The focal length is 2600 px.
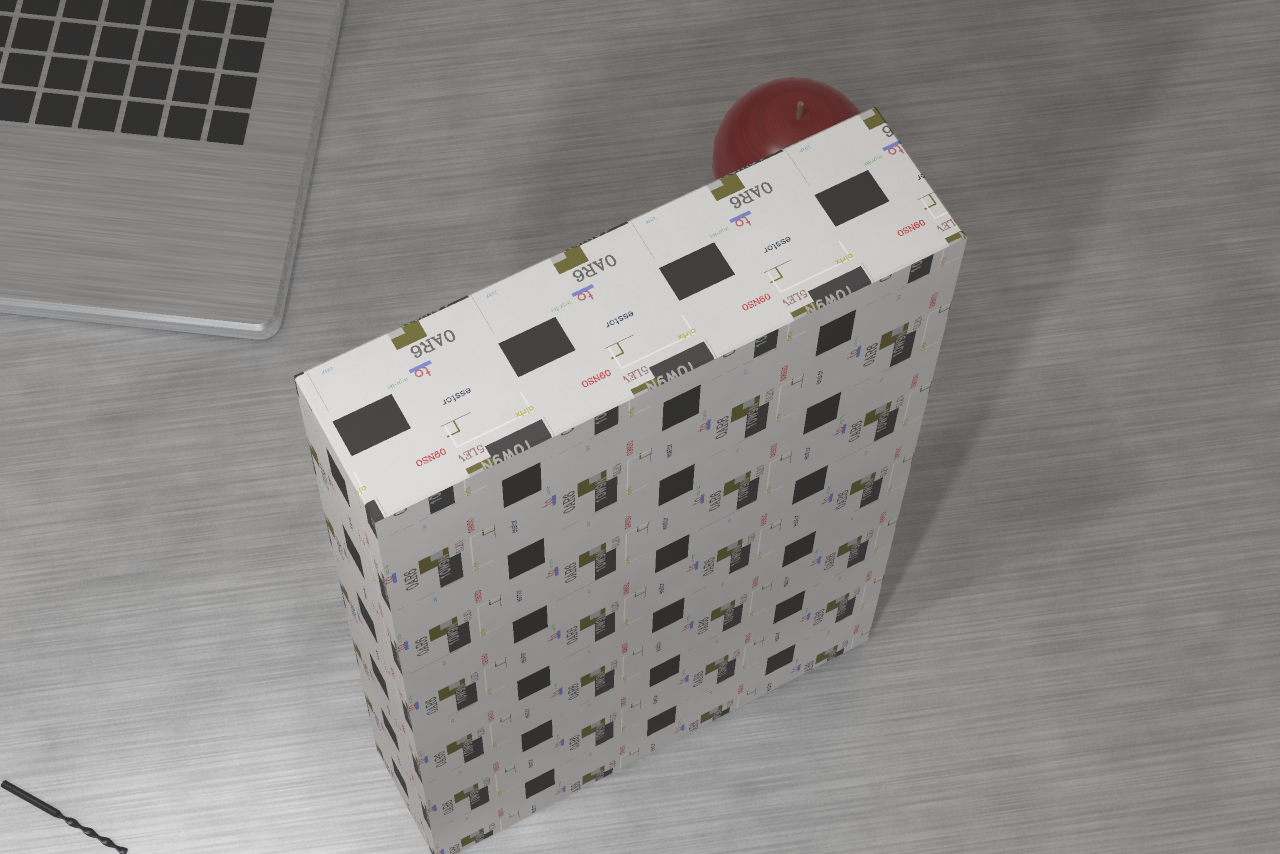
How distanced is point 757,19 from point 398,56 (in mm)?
164

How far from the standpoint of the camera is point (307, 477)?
107.6 cm

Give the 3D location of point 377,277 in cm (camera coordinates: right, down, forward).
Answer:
(-11.3, -6.4, 111.9)

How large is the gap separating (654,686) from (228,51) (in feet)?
1.239

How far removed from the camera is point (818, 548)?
36.39 inches

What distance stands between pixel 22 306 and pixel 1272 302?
53.4cm

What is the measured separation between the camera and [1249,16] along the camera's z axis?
118.7 centimetres

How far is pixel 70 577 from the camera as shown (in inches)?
41.50

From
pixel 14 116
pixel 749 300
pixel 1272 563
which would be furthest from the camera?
pixel 14 116

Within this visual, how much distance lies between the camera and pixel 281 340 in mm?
1105

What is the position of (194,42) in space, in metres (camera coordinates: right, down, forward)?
(-0.198, -0.171, 1.157)

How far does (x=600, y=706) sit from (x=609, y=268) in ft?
0.787

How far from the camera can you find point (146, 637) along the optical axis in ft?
3.422

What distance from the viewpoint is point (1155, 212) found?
1.140m

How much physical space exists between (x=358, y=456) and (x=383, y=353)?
3.3 cm

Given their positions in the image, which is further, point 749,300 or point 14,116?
point 14,116

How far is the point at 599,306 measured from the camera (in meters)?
0.751

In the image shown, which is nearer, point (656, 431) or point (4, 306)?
point (656, 431)

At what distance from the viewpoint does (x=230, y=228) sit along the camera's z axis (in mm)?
1115

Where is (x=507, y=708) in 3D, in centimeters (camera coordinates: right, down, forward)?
(-4.6, 9.7, 89.8)

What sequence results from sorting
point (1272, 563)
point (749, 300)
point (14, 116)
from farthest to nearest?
point (14, 116) > point (1272, 563) > point (749, 300)

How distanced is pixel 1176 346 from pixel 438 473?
480 millimetres
